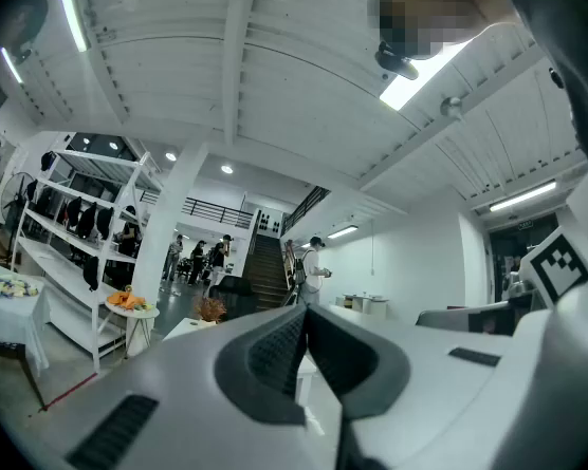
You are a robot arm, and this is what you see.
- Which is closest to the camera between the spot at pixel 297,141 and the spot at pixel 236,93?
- The spot at pixel 236,93
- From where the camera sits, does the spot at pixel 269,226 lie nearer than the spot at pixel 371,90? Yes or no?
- No
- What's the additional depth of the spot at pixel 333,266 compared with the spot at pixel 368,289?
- 5 feet
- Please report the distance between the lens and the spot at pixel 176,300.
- 10 feet
